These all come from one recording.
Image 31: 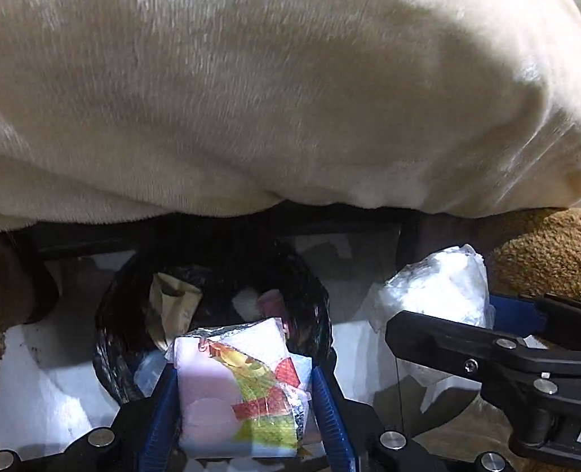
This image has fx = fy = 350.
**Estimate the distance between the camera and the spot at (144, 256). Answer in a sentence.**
Relative to the camera, the spot at (144, 256) sits at a depth of 0.321 m.

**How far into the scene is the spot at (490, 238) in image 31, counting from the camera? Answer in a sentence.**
The spot at (490, 238) in image 31 appears at a camera distance of 0.338 m.

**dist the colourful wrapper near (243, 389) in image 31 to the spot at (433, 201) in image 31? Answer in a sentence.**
Measured point to point, the colourful wrapper near (243, 389) in image 31 and the spot at (433, 201) in image 31 are 0.210 m apart.

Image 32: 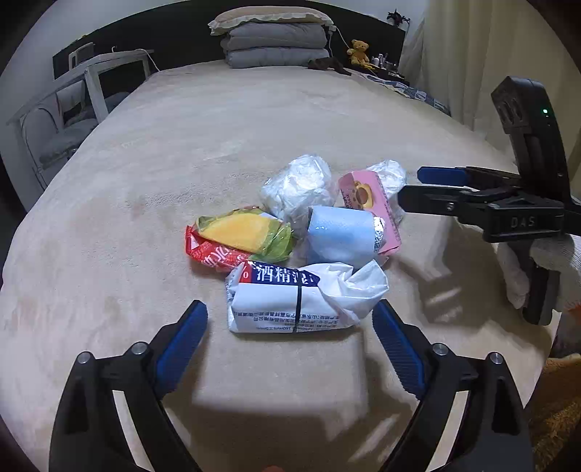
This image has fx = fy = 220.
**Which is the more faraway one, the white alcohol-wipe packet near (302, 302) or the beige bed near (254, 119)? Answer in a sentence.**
Of the pair the white alcohol-wipe packet near (302, 302) and the beige bed near (254, 119), the one farther out is the beige bed.

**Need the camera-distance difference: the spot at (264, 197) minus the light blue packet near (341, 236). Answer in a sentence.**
Relative to the camera, the spot at (264, 197) is deeper than the light blue packet near (341, 236) by 0.029 m.

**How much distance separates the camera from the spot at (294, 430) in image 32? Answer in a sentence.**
The z-distance from the camera to the spot at (294, 430) in image 32 is 0.087 m.

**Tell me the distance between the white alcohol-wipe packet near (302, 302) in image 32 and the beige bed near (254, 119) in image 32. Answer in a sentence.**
The white alcohol-wipe packet near (302, 302) in image 32 and the beige bed near (254, 119) in image 32 are 0.295 m apart.

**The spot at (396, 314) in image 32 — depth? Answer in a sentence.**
The depth of the spot at (396, 314) in image 32 is 0.092 m.

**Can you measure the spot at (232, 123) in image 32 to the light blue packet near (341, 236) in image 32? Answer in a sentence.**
The direct distance between the spot at (232, 123) in image 32 and the light blue packet near (341, 236) in image 32 works out to 0.259 m.

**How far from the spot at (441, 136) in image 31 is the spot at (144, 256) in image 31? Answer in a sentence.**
The actual distance between the spot at (144, 256) in image 31 and the spot at (441, 136) in image 31 is close to 0.281 m.

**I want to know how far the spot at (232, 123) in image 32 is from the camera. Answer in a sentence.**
The photo places the spot at (232, 123) in image 32 at a depth of 0.284 m.

